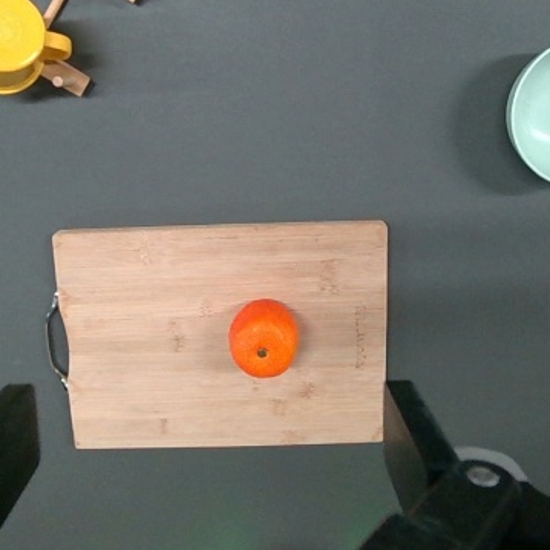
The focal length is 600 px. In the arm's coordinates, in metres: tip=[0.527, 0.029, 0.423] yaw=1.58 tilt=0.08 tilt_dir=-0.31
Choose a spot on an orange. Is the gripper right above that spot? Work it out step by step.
Orange: pixel (264, 337)
Going straight down, the gripper lands at: (250, 187)
Gap right in the image: about 0.012 m
Gap up in the image: about -0.127 m
Image right, in the arm's axes = (cos(yaw), sin(yaw)) = (cos(1.58), sin(1.58)) = (-0.009, 1.000)
Image up, in the arm's axes = (-sin(yaw), cos(yaw)) = (-1.000, -0.009)
Move = gap right * image right + gap up * image up = 0.012 * (-0.009, 1.000) + (-0.127) * (-1.000, -0.009) = (0.127, 0.013) m
New position = tip + move = (0.527, 0.029) + (0.127, 0.013) = (0.654, 0.042) m
Distance to move = sqrt(0.127^2 + 0.013^2) = 0.128 m
Lined up (within 0.02 m)? 0.128 >= 0.02, so no
